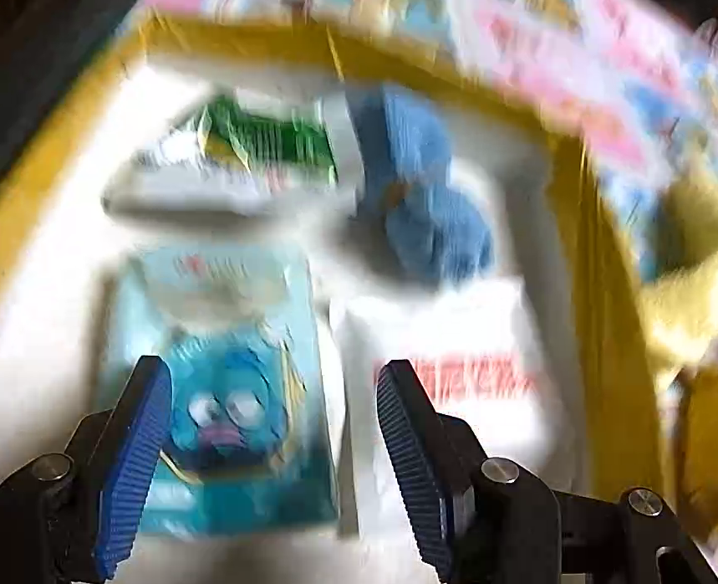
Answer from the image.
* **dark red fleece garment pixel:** not in this picture
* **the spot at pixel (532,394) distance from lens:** 0.17 m
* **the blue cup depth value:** not in view
